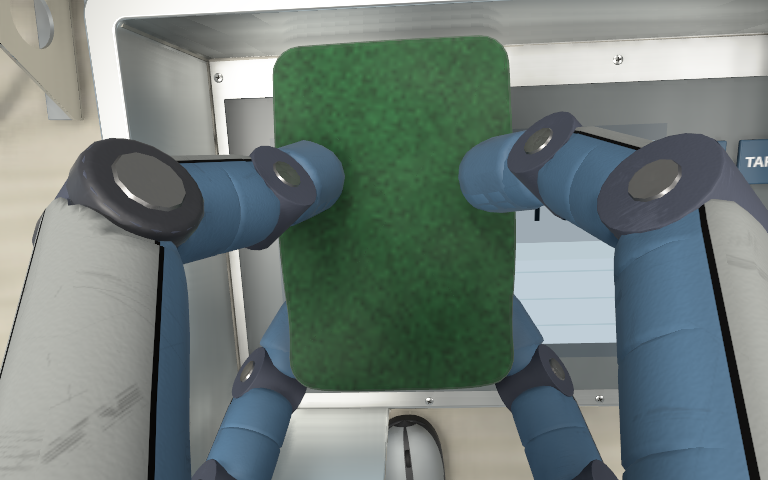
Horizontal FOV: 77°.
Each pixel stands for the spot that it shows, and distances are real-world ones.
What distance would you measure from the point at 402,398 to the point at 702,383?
1.047 feet

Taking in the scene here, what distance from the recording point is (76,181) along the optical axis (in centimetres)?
6.4

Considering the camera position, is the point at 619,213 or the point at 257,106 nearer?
the point at 619,213

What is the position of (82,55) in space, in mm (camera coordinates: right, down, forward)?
(-248, -151, 400)

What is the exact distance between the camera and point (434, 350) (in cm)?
12.7

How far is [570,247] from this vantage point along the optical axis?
322 millimetres

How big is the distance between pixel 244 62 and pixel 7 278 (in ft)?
1.053

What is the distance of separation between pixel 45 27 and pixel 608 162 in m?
0.470

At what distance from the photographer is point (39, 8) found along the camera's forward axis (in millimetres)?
391

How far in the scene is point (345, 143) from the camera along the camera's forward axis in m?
0.132

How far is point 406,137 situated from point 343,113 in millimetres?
18

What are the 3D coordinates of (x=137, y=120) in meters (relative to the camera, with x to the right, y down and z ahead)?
(-0.115, -0.056, 0.228)

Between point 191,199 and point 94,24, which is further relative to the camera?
point 94,24

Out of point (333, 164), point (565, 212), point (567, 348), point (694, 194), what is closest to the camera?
point (694, 194)

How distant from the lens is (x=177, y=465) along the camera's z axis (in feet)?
0.163

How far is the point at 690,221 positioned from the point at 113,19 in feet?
0.775

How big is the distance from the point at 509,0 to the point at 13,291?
1.576ft

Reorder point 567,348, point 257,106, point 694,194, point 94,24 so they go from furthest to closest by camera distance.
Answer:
point 567,348
point 257,106
point 94,24
point 694,194

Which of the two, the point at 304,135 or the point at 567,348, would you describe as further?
the point at 567,348

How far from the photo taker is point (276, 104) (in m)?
0.134

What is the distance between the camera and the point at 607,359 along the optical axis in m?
0.337

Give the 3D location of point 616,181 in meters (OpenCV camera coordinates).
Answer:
(0.035, -0.009, 0.074)

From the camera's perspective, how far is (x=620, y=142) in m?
0.081
